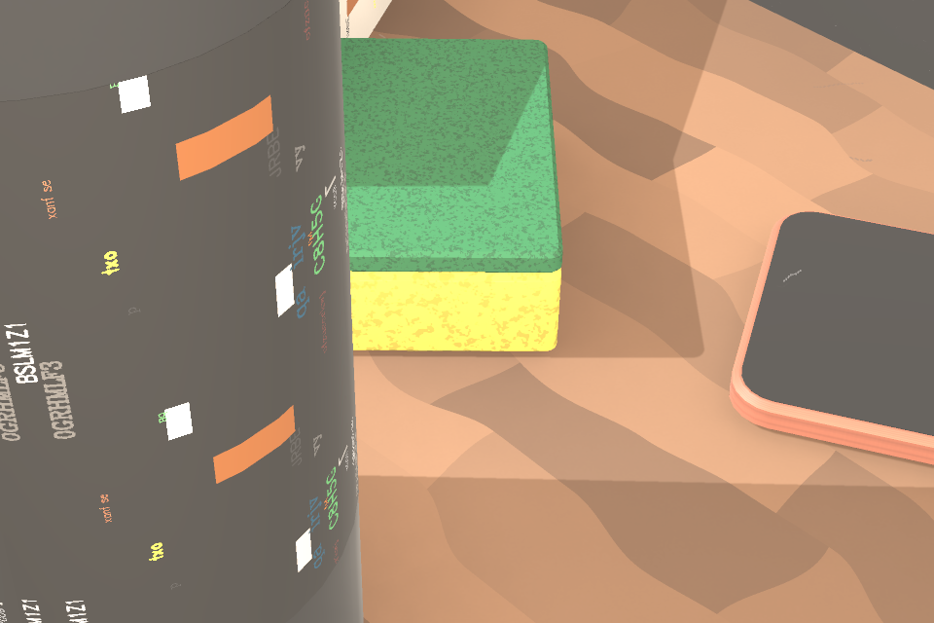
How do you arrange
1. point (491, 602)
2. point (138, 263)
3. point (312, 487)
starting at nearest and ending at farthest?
point (138, 263) < point (312, 487) < point (491, 602)

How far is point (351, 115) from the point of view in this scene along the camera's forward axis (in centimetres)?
41.8

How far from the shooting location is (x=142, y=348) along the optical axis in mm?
232

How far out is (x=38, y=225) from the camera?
0.214 meters

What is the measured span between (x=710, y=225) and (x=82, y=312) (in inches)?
9.53

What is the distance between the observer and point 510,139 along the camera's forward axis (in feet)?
1.349

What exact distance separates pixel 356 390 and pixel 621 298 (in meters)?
0.071

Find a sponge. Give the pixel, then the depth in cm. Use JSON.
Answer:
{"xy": [451, 195], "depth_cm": 39.4}

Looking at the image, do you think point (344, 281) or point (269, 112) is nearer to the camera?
point (269, 112)

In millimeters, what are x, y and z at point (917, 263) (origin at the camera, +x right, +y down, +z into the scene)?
(110, -12, 414)

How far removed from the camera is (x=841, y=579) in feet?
1.144

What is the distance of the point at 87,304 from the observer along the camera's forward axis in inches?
8.81

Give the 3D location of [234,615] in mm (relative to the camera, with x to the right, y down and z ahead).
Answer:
(-38, 49, 277)

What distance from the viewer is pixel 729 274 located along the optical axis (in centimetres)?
42.2

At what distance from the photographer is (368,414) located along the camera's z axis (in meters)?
0.383

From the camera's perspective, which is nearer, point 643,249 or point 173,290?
point 173,290

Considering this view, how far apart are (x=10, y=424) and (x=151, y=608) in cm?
4.5

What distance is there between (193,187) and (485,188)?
18.1 centimetres
